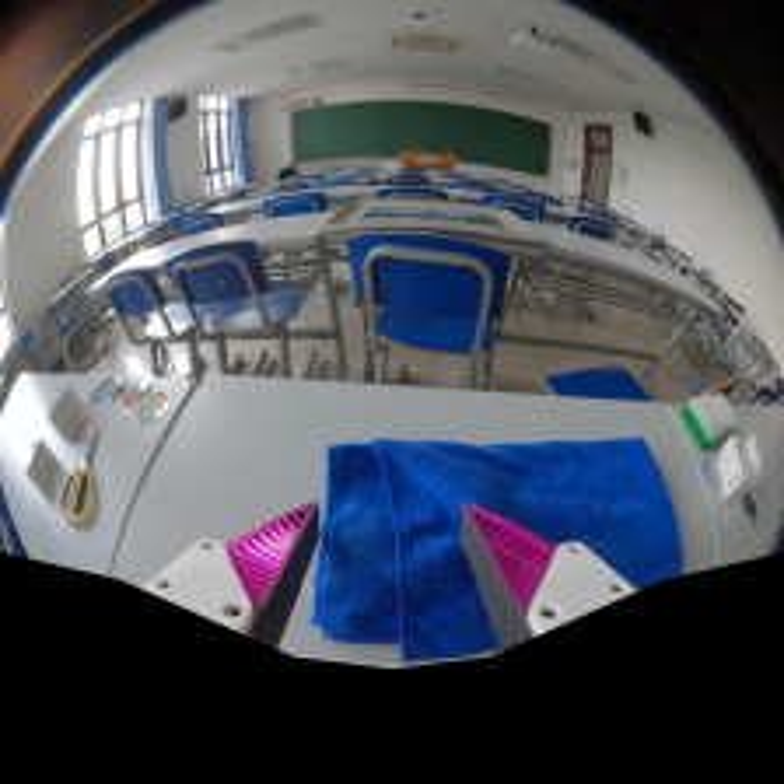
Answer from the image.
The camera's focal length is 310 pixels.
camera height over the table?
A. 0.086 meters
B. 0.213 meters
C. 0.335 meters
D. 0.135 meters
B.
